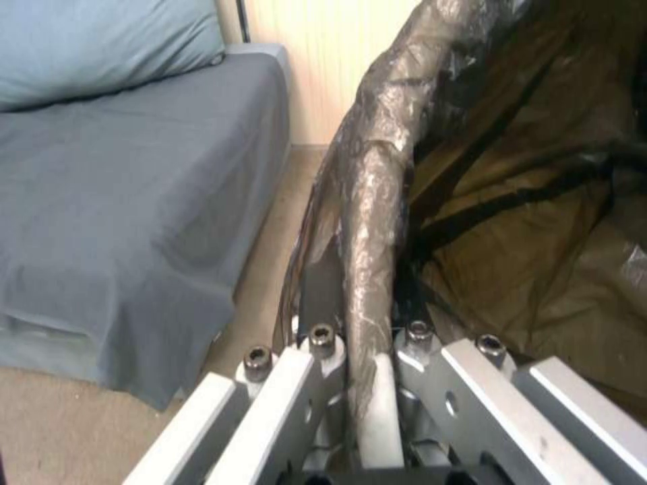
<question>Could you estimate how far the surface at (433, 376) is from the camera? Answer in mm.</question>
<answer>91 mm</answer>
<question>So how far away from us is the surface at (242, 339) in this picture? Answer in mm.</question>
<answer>714 mm</answer>
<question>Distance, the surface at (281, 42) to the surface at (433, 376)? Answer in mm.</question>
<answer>1067 mm</answer>
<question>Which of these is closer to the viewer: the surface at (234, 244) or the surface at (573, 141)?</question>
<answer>The surface at (573, 141)</answer>
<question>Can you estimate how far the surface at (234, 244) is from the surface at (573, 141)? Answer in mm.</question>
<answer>556 mm</answer>
